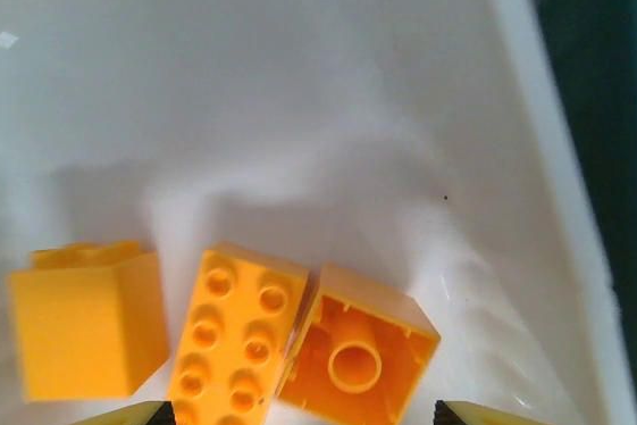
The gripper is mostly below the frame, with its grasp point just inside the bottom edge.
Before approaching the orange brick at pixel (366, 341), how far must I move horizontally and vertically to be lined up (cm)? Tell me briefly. Roughly 1.5 cm to the right and 0.5 cm up.
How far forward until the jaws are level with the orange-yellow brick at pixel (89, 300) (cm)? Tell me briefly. About 3.3 cm along the axis.
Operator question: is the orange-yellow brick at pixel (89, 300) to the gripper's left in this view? Yes
